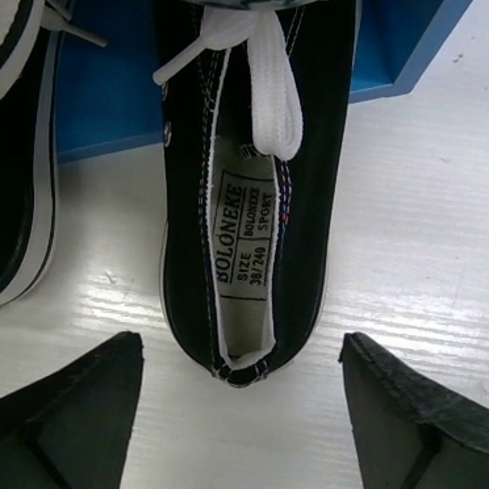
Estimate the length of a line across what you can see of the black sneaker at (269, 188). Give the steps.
Actual span ≈ 6.2 cm
Edges: (167, 191), (334, 187)
Span in the image = √((334 − 167)² + (191 − 187)²) = 167 px
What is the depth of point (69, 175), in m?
0.232
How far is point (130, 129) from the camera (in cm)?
22.3
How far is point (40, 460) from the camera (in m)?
0.084
